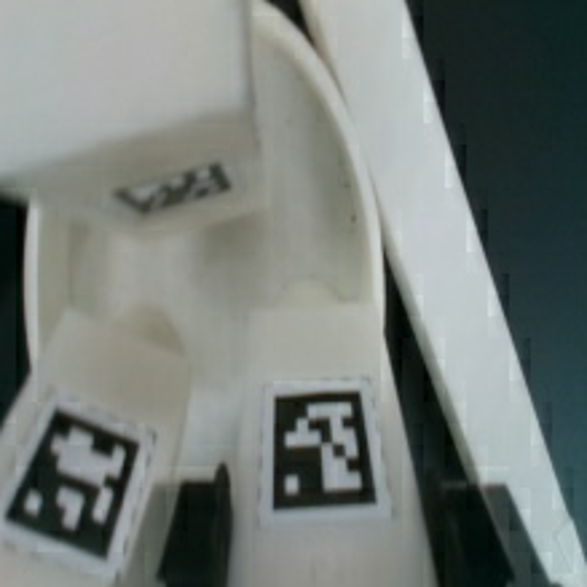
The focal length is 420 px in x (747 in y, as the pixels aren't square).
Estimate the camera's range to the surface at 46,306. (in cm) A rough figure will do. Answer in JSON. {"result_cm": 13}
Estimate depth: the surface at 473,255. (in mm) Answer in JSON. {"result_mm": 120}
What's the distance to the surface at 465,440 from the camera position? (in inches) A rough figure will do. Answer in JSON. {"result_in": 5}
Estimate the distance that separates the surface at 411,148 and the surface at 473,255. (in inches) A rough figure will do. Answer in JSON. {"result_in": 1}
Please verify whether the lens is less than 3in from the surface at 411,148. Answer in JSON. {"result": false}
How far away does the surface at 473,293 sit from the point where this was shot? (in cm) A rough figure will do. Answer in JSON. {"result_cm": 12}
